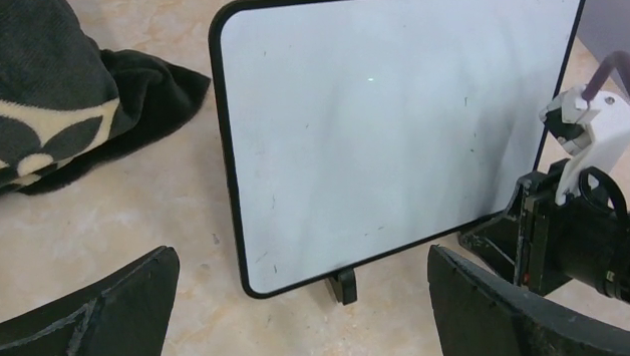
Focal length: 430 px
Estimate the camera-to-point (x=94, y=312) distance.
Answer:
8.7 centimeters
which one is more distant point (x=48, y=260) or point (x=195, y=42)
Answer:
Point (x=195, y=42)
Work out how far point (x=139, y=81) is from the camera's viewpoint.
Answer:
38.7 centimeters
